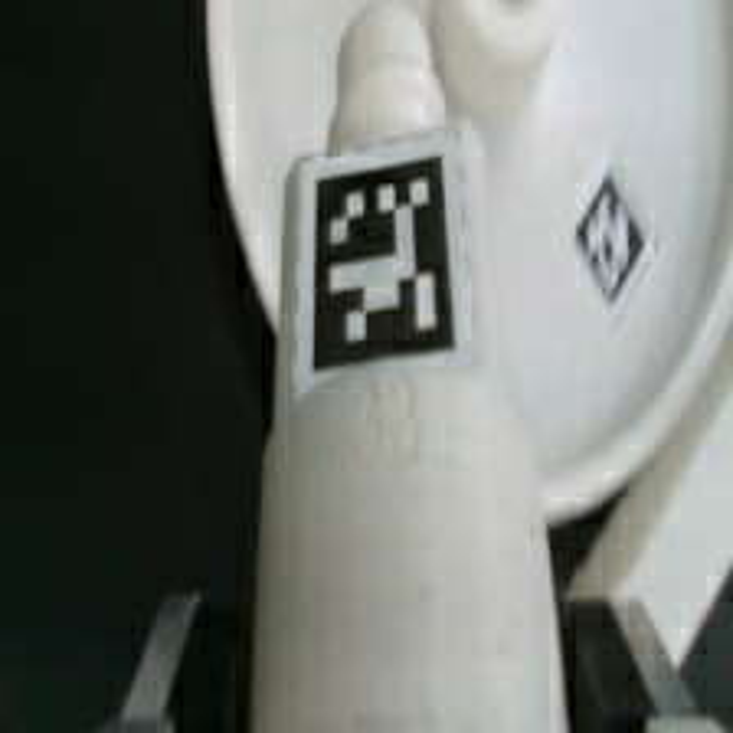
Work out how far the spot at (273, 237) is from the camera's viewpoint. 6.9 in
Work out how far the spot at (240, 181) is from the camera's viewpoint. 6.8 in
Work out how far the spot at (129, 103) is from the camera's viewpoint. 7.4 in
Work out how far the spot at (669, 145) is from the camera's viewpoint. 7.6 in
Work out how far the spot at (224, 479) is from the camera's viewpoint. 7.1 in
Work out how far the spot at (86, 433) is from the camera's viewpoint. 7.1 in
